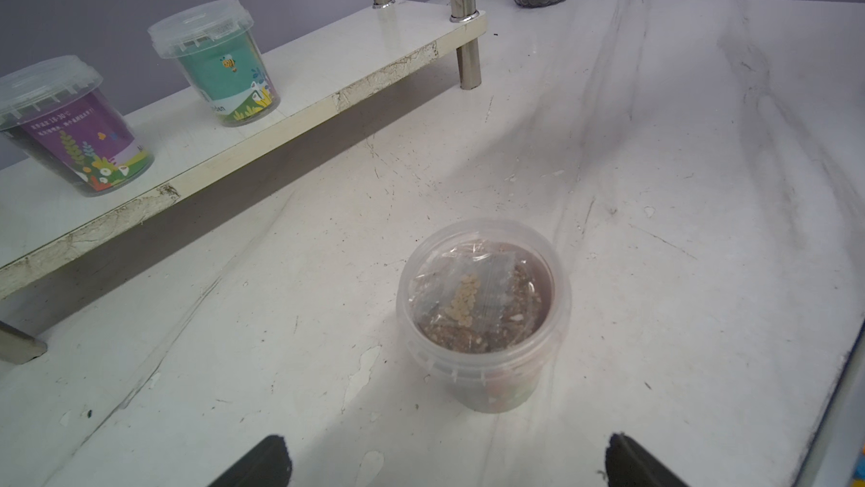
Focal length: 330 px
How far does the TCP still need to travel forward to reach the level of the container at (463, 295), in centimeters? Number only. -> 5.1
Which way and how far, horizontally and vertically, to line the fingers up with the container at (463, 295), in centimeters? Number only. Use signs: + is left and down. -> [-0.5, -2.0]
